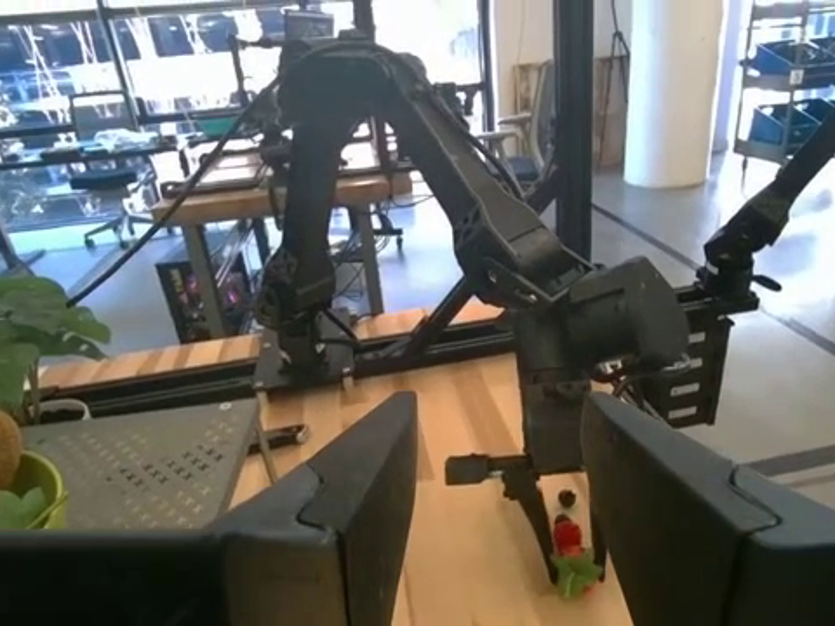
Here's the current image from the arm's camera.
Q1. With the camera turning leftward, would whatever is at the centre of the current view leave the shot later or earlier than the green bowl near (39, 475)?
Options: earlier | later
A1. earlier

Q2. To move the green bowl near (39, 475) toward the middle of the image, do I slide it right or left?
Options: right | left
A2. right

